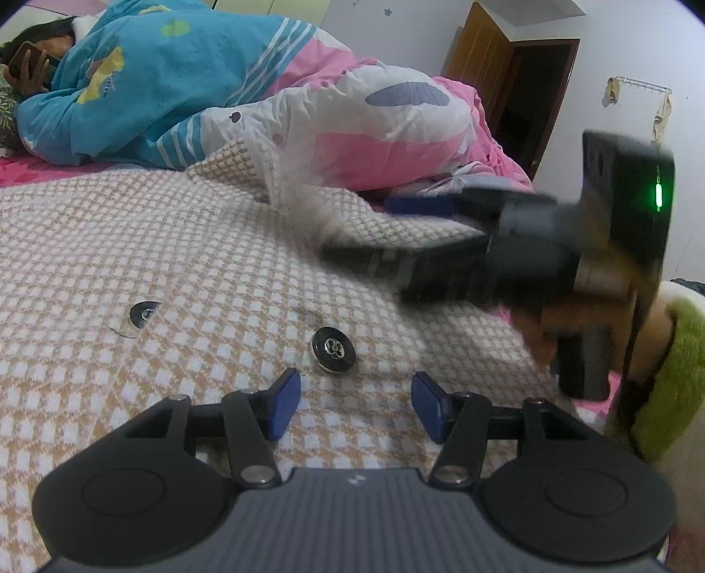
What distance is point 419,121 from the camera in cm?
45.7

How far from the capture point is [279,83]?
0.499m

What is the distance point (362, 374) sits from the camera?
0.170 m

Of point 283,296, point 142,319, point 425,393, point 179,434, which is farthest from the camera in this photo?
point 283,296

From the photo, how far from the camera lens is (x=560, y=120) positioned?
1.696 metres

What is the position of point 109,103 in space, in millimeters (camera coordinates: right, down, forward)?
(-350, -287, 307)

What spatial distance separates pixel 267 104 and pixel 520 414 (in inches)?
19.03

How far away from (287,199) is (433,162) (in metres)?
0.280

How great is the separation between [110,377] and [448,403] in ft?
0.441

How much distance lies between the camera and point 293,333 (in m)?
0.181

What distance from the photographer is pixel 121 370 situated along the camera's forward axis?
0.116m

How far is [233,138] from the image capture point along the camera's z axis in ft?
1.264

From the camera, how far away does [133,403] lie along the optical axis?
4.16 inches

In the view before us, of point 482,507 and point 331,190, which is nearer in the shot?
point 482,507

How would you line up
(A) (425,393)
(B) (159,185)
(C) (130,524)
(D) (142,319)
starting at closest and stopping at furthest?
(C) (130,524) → (A) (425,393) → (D) (142,319) → (B) (159,185)

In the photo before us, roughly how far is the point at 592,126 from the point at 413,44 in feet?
4.832

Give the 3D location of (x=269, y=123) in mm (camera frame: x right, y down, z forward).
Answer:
(-115, -252, 402)

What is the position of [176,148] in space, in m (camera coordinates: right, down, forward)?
(-0.256, -0.225, 0.390)

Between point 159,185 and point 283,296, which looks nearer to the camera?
point 283,296

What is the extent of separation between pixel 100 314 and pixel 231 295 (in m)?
0.083

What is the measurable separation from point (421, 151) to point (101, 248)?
18.45 inches

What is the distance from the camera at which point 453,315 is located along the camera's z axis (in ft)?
0.846

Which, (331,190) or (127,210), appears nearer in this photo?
(127,210)
